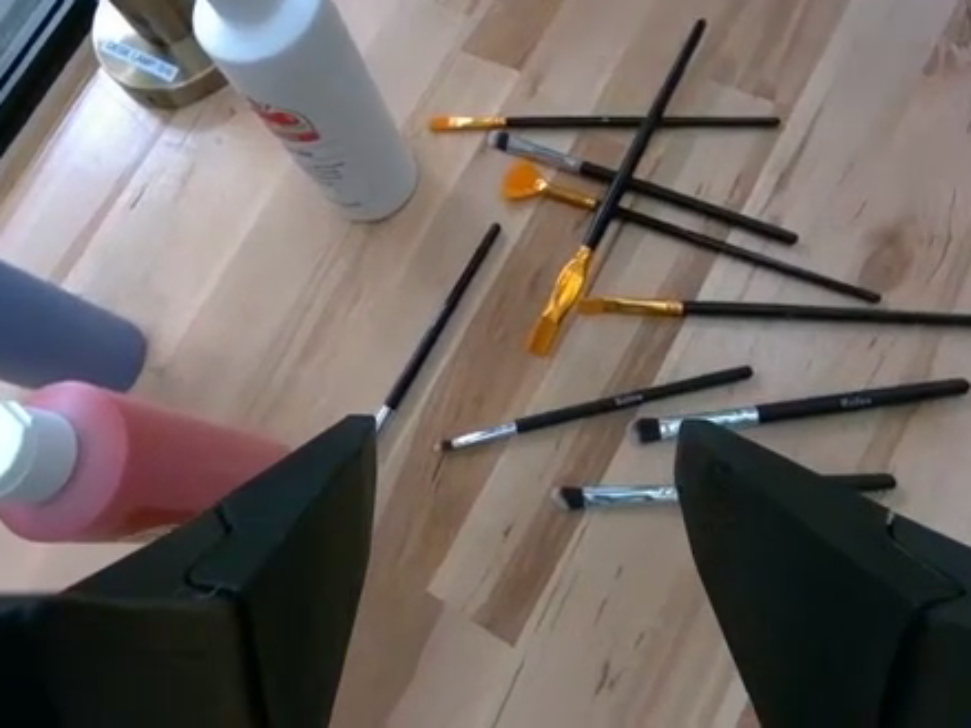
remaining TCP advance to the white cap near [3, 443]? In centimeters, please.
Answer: 7.1 centimeters
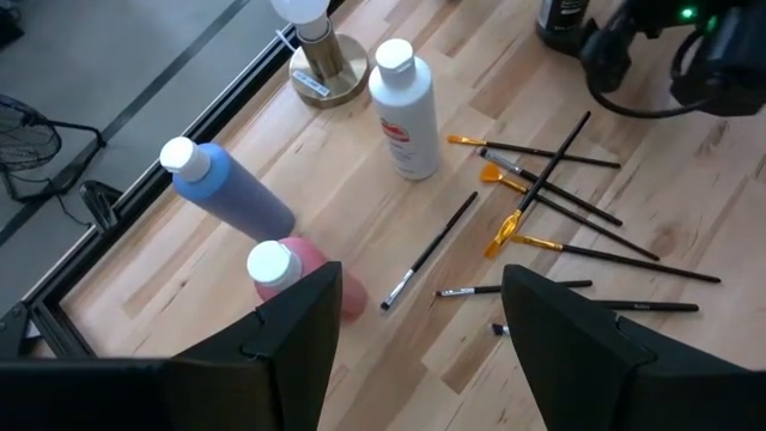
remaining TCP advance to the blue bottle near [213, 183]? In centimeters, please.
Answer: 19.1 centimeters
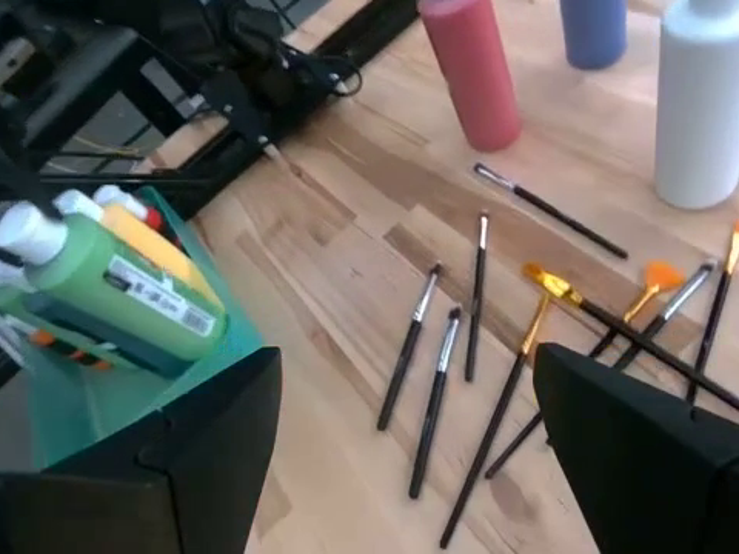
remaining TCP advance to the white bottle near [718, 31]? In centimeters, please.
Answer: 16.2 centimeters
